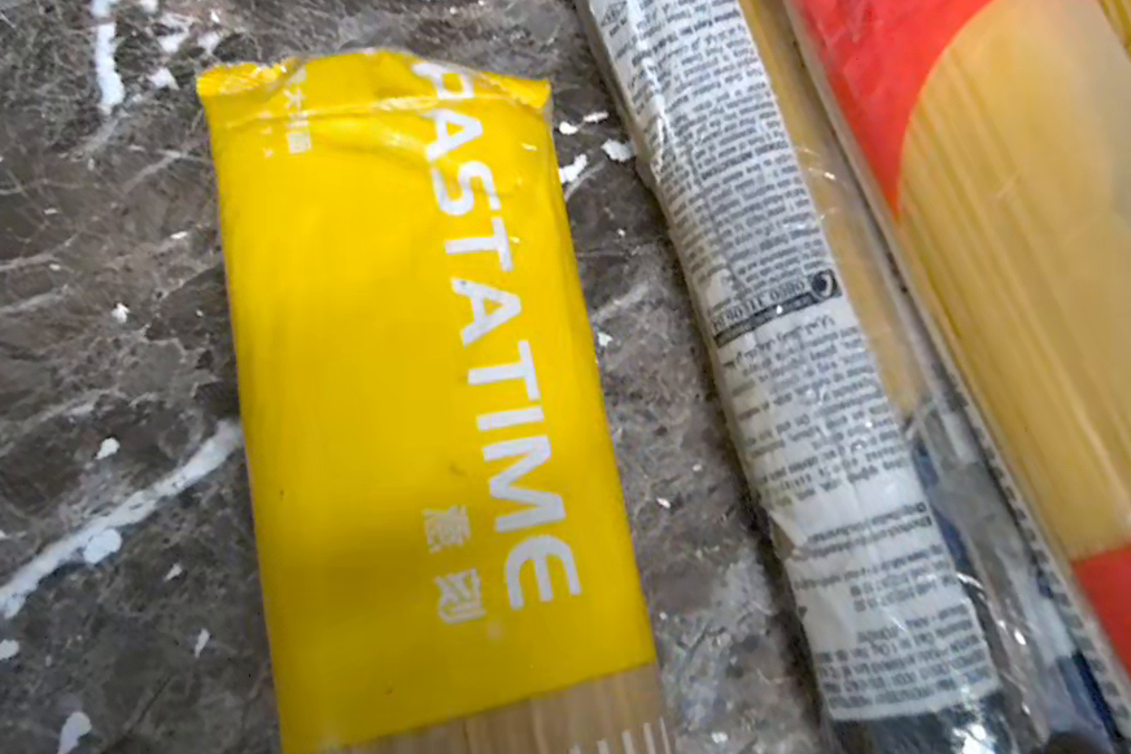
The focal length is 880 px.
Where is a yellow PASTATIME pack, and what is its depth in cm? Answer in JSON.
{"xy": [436, 488], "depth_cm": 18.6}
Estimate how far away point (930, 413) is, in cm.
20.0
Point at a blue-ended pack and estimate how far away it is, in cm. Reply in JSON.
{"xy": [955, 672], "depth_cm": 18.3}
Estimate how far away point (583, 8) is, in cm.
25.0
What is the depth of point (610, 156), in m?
0.249
